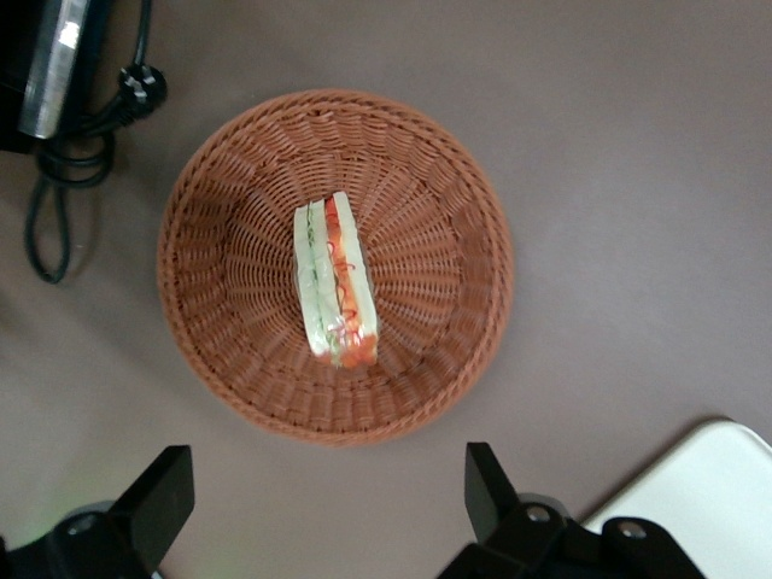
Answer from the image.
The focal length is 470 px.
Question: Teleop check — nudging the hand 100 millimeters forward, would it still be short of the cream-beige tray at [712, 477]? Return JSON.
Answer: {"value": true}

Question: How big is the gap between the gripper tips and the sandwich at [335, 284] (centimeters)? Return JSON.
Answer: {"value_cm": 18.1}

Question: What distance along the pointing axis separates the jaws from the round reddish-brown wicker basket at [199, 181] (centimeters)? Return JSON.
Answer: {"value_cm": 23.0}

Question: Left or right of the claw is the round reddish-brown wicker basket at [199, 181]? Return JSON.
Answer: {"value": "left"}

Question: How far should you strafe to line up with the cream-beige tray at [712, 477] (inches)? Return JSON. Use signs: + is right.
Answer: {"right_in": 12.4}

